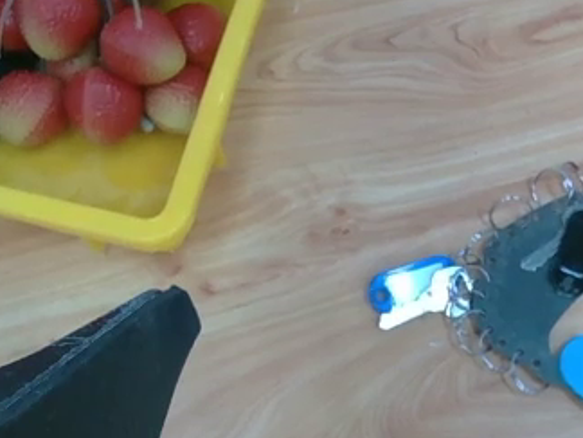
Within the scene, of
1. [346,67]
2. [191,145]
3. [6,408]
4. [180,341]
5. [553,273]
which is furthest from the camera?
[346,67]

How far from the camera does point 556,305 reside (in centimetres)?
38.4

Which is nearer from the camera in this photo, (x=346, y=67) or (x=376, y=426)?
(x=376, y=426)

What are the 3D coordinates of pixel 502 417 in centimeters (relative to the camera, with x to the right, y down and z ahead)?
(10.3, 9.7, 36.9)

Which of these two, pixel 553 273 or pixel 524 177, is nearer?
pixel 553 273

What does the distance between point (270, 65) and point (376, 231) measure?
0.115 meters

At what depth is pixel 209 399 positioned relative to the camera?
0.380 metres

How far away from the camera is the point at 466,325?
1.266ft

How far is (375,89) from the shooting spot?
43.6cm

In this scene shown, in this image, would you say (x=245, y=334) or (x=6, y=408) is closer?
(x=6, y=408)

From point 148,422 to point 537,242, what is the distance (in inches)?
11.99

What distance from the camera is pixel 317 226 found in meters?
0.409

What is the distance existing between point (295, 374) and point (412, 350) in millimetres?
59

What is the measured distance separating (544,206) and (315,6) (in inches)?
6.95

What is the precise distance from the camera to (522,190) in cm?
41.1

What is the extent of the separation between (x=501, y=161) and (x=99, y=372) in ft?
1.116

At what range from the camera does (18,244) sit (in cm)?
41.2

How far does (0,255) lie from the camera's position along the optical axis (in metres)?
0.410

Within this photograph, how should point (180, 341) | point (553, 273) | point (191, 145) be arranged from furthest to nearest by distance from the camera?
point (553, 273) → point (191, 145) → point (180, 341)

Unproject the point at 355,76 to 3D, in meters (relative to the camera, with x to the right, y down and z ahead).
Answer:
(0.037, -0.080, 0.440)

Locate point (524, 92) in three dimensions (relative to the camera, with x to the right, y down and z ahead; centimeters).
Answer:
(13.4, -7.2, 43.2)

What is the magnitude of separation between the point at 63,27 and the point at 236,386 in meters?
0.184

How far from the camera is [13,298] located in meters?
0.403
